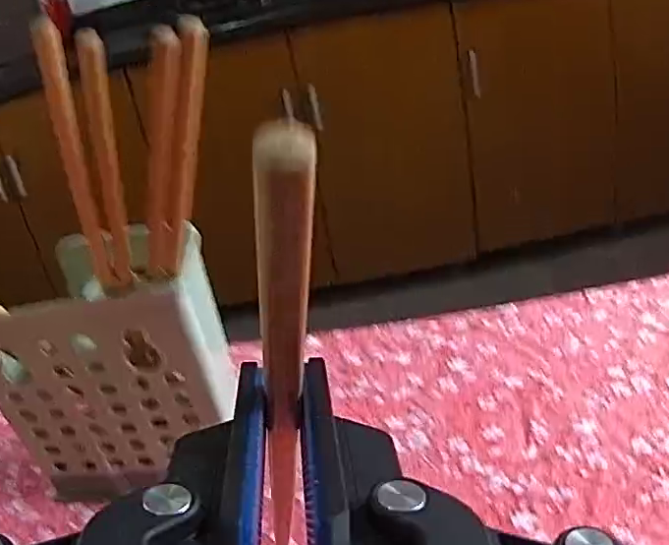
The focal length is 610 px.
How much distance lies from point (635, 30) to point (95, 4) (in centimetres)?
159.5

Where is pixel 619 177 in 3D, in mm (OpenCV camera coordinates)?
(779, -244, 1510)

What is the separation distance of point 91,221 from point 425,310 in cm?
136.4

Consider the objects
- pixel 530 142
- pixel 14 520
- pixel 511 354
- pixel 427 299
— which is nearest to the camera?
pixel 14 520

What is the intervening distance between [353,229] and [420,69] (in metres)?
0.44

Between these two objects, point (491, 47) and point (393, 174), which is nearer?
point (491, 47)

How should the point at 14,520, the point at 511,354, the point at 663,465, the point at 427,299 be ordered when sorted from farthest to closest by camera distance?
the point at 427,299, the point at 511,354, the point at 14,520, the point at 663,465

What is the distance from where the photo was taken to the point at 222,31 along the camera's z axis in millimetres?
1259

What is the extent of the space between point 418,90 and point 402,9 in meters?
0.20

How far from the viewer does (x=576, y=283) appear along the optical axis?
1.50 metres

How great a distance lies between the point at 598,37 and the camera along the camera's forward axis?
51.81 inches

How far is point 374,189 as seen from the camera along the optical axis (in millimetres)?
1481

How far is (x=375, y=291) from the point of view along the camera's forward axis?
1647 mm

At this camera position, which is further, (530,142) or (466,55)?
(530,142)

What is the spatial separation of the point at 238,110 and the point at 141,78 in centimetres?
23.8

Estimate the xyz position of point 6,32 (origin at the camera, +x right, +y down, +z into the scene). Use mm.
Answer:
(-1053, -765, 1643)

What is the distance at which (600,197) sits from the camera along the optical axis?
1539mm

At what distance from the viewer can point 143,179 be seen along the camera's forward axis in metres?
1.41

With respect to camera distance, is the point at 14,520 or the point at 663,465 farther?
the point at 14,520

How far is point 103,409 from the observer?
0.29 meters

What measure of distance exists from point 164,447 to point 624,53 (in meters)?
1.46

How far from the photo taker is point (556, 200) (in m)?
1.53

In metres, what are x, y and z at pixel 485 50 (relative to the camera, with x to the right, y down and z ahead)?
(0.361, -0.509, 1.323)
